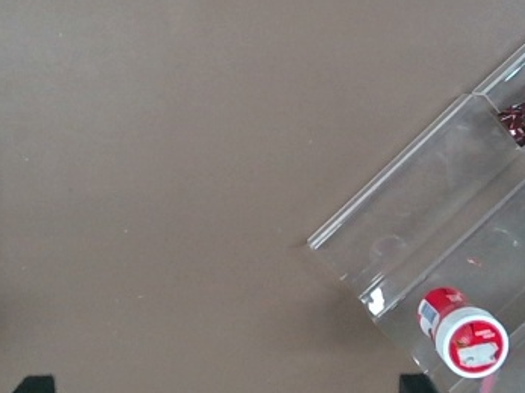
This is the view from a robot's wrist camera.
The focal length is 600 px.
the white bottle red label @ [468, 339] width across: 4.6cm
